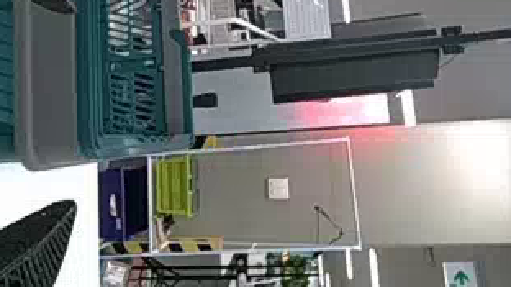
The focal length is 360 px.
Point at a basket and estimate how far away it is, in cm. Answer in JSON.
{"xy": [177, 168], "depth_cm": 199.5}
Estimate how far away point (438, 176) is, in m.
2.07
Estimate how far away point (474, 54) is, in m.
2.65
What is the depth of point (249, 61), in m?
1.53
